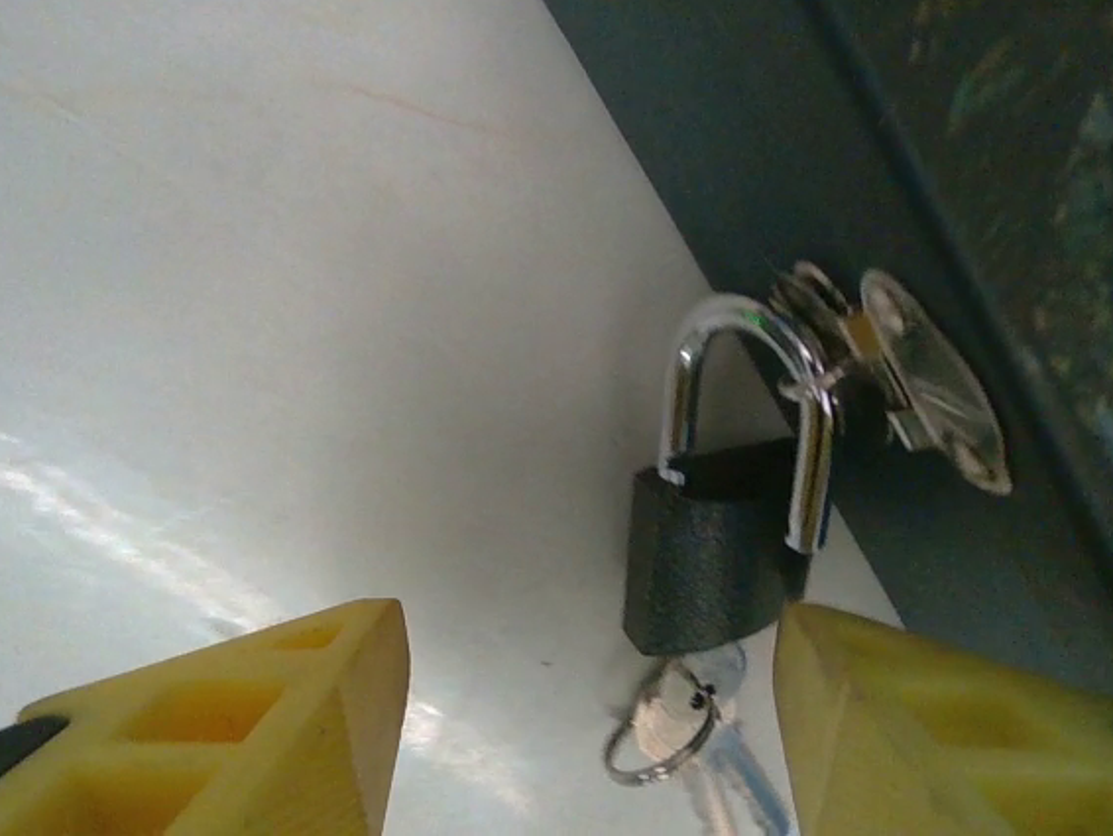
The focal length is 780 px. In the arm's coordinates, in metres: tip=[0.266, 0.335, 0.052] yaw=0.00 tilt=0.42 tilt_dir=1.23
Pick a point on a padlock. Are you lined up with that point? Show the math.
Padlock: pixel (716, 541)
Going straight down, the gripper lands at: (561, 547)
Gap right in the image ≈ 0.019 m
Gap up in the image ≈ 0.008 m
Image right, in the arm's axes = (cos(yaw), sin(yaw)) = (cos(0.00), sin(0.00)) = (1.000, 0.000)
Image up, in the arm's axes = (-sin(yaw), cos(yaw)) = (0.000, 1.000)
Move = gap right × image right + gap up × image up = 0.019 × (1.000, 0.000) + 0.008 × (0.000, 1.000) = (0.019, 0.008) m
Target = tip + move = (0.266, 0.335) + (0.019, 0.008) = (0.285, 0.343) m
Length of the move = √(0.019² + 0.008²) = 0.021 m
Lined up (within 0.02 m)? 0.021 ≥ 0.02, so no
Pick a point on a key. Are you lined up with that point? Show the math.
Key: pixel (671, 722)
Going straight down, the gripper lands at: (561, 547)
Gap right in the image ≈ 0.020 m
Gap up in the image ≈ -0.032 m
Image right, in the arm's axes = (cos(yaw), sin(yaw)) = (cos(0.00), sin(0.00)) = (1.000, 0.000)
Image up, in the arm's axes = (-sin(yaw), cos(yaw)) = (0.000, 1.000)
Move = gap right × image right + gap up × image up = 0.020 × (1.000, 0.000) + (-0.032) × (0.000, 1.000) = (0.020, -0.032) m
Target = tip + move = (0.266, 0.335) + (0.020, -0.032) = (0.286, 0.303) m
Length of the move = √(0.020² + (-0.032)²) = 0.038 m
Lined up (within 0.02 m)? 0.038 ≥ 0.02, so no
